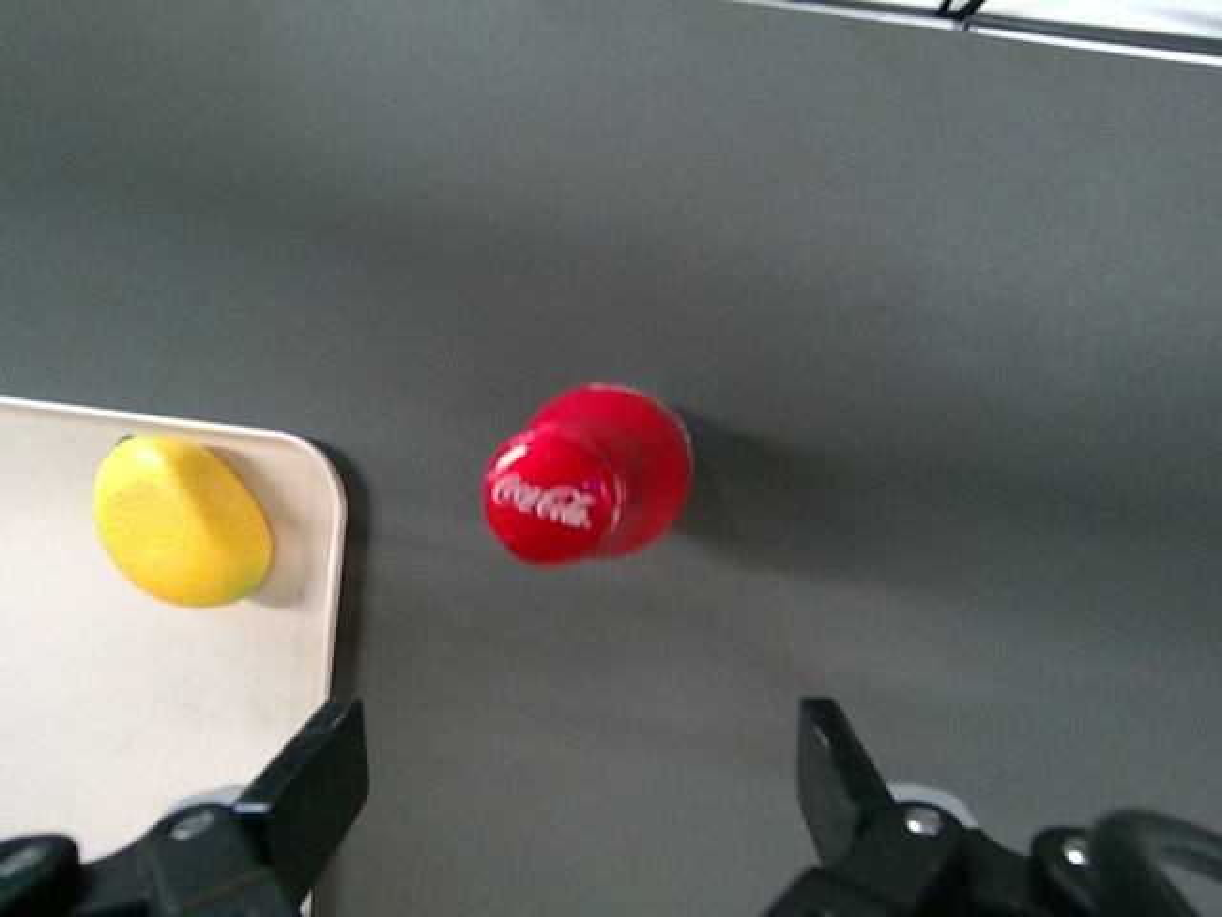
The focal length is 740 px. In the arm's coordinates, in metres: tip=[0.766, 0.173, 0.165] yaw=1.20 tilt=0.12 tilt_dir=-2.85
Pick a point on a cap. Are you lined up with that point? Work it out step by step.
Cap: at (550, 495)
Where the gripper would land: (629, 564)
Gap right in the picture ~ -0.002 m
Gap up in the picture ~ 0.047 m
Picture right, in the arm's axes = (cos(yaw), sin(yaw)) = (cos(1.20), sin(1.20)) = (0.362, 0.932)
Picture up, in the arm's axes = (-sin(yaw), cos(yaw)) = (-0.932, 0.362)
Move = gap right * picture right + gap up * picture up = -0.002 * (0.362, 0.932) + 0.047 * (-0.932, 0.362) = (-0.045, 0.015) m
Goal = tip + move = (0.766, 0.173) + (-0.045, 0.015) = (0.721, 0.188) m
Length of the move = sqrt((-0.045)**2 + 0.015**2) = 0.047 m
Lined up (within 0.02 m)? 0.047 >= 0.02, so no
